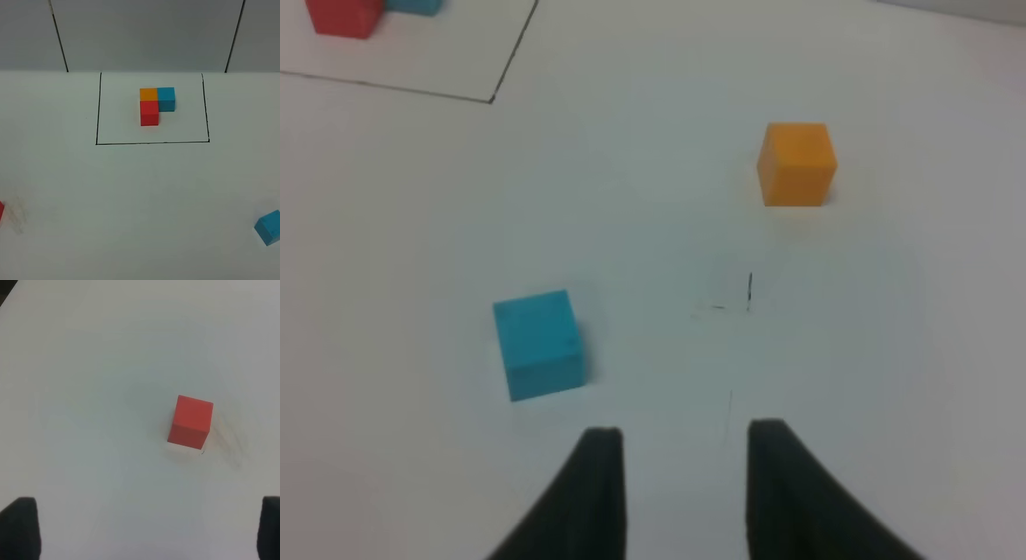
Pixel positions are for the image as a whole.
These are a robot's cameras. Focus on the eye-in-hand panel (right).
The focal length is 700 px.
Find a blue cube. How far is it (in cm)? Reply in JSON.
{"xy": [539, 343], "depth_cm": 36.1}
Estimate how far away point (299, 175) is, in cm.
47.6
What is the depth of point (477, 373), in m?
0.392
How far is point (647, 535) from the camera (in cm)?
34.4
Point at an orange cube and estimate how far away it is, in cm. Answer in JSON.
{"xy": [796, 165], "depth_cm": 45.0}
